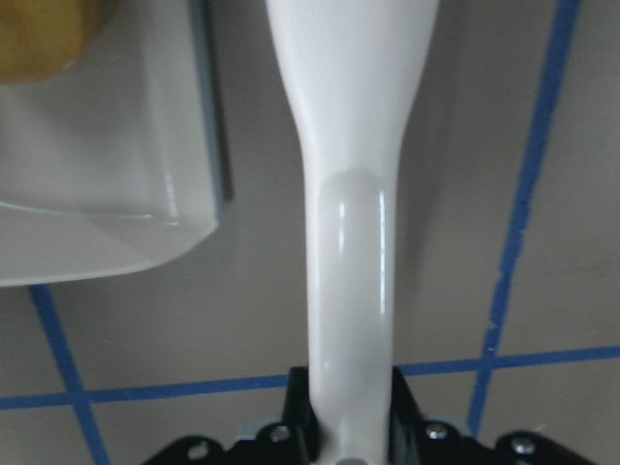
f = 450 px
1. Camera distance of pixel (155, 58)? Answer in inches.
Looks like 6.9 inches.
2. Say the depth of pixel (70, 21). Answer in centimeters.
The camera is 15.8 centimeters from pixel (70, 21).
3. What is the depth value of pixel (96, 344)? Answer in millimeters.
It's 239 millimeters away.
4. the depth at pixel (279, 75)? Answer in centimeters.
Approximately 18.3 centimeters.
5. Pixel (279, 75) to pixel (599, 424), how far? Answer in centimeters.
My estimate is 30.9 centimeters.
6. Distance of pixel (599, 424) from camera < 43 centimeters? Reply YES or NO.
YES.
